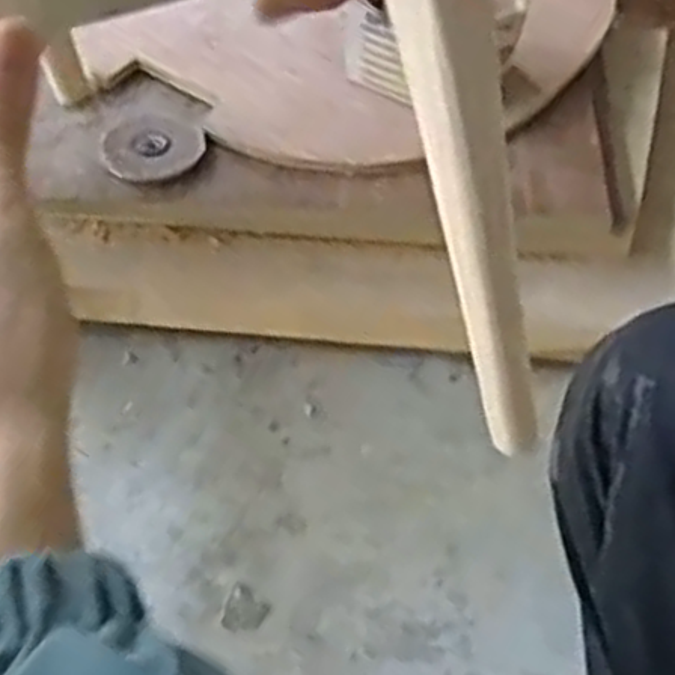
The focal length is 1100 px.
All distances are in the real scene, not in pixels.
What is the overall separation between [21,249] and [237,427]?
2.202 feet

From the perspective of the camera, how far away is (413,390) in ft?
3.25

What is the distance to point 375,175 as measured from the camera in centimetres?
97.2

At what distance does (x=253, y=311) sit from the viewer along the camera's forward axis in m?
1.01

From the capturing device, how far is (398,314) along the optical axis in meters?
1.01

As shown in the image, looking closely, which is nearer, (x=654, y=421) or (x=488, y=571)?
(x=654, y=421)

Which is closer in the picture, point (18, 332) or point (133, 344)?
point (18, 332)

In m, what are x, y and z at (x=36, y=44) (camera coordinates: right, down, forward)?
(-0.088, -0.086, 0.312)

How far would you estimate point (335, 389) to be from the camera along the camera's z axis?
99.0 cm

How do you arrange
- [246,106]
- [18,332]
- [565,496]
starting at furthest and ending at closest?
[246,106] > [565,496] > [18,332]

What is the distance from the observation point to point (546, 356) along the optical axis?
0.99 m

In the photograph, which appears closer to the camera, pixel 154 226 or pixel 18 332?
pixel 18 332

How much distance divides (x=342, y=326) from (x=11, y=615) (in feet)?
2.54

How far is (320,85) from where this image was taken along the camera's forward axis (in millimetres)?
1042

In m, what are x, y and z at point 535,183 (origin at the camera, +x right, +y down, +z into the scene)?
(0.171, -0.135, 0.974)

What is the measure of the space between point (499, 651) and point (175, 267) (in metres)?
0.43

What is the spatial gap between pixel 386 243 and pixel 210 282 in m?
0.17

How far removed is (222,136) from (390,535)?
15.31 inches

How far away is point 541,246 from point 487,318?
0.29 meters

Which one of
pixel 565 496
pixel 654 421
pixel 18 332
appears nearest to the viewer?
pixel 18 332

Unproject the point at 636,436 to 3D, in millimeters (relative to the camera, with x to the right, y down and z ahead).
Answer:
(105, 34, 407)

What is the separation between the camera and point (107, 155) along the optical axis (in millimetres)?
975

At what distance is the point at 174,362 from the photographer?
1.02 meters
